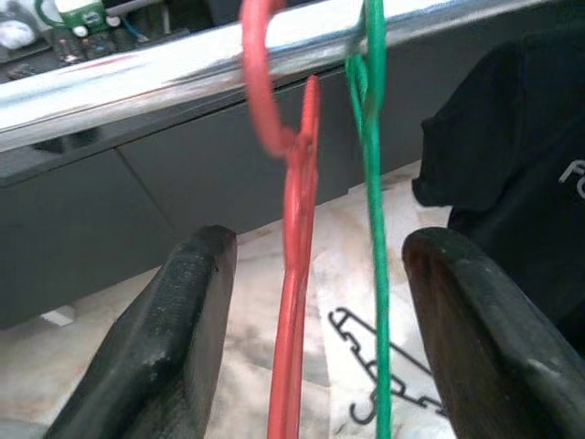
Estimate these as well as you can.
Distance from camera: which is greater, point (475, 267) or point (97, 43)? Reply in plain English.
My answer is point (97, 43).

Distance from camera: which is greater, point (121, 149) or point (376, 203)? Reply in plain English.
My answer is point (121, 149).

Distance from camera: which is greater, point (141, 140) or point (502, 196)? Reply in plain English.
My answer is point (141, 140).

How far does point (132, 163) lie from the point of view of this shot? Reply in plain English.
It's about 21.5 inches away.

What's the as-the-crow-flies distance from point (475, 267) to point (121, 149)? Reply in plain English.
Somewhere around 21.7 inches.

